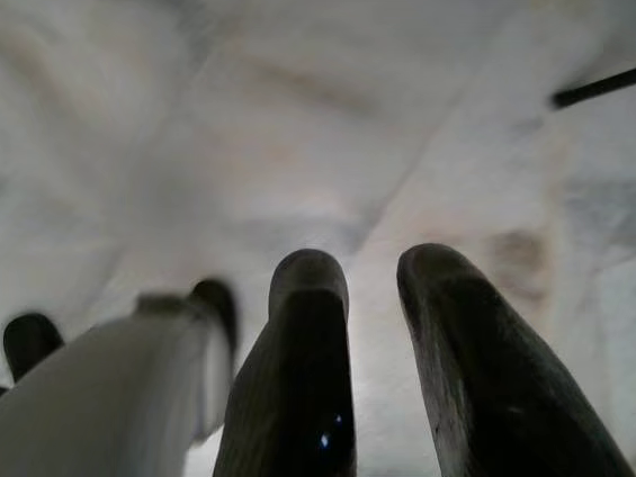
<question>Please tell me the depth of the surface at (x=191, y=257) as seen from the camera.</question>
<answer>0.614 m</answer>
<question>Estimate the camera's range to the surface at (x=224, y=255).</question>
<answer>0.617 m</answer>
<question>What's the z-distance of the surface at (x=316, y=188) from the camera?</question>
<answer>0.622 m</answer>
